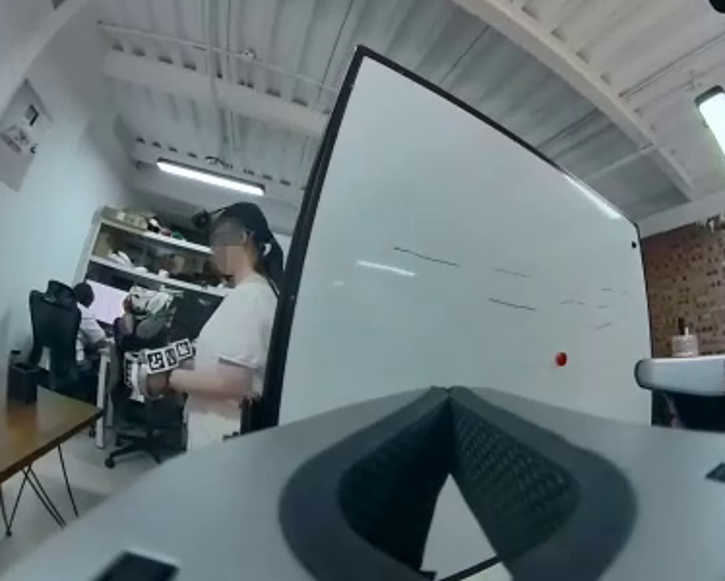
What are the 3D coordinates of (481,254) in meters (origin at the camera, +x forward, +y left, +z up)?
(0.519, -0.224, 0.065)

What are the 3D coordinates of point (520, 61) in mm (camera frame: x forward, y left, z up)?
(1403, -997, 1567)

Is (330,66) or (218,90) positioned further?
(218,90)

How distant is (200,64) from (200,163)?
1.812 m

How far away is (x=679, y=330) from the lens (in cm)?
193.7

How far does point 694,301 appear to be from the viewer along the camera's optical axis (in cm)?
190.1

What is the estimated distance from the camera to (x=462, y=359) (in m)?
0.474

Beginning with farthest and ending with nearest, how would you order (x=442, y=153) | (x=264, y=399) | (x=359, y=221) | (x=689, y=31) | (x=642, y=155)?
1. (x=642, y=155)
2. (x=689, y=31)
3. (x=442, y=153)
4. (x=359, y=221)
5. (x=264, y=399)

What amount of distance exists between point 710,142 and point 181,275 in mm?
6094

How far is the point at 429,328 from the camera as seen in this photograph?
0.460 metres

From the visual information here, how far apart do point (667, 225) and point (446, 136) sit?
383.0cm

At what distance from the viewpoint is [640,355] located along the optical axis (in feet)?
2.494

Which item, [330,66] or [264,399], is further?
[330,66]

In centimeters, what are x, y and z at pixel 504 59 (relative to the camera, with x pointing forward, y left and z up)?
(143.1, -88.7, 157.5)

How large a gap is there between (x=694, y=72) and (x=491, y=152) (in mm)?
2314

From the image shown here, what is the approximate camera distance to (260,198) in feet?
13.942

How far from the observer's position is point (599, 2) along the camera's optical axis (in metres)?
0.789

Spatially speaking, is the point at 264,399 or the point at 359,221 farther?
the point at 359,221

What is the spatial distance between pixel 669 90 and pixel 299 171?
3.995 m

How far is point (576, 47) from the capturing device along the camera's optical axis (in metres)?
1.131

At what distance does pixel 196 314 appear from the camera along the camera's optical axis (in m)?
3.169

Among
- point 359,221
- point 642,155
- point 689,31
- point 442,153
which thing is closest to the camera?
point 359,221

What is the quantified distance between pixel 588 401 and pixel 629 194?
356.8 centimetres
